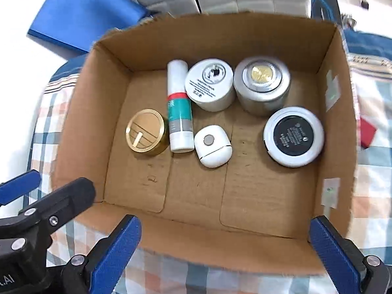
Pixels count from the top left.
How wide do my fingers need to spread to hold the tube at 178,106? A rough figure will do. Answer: ~3 centimeters
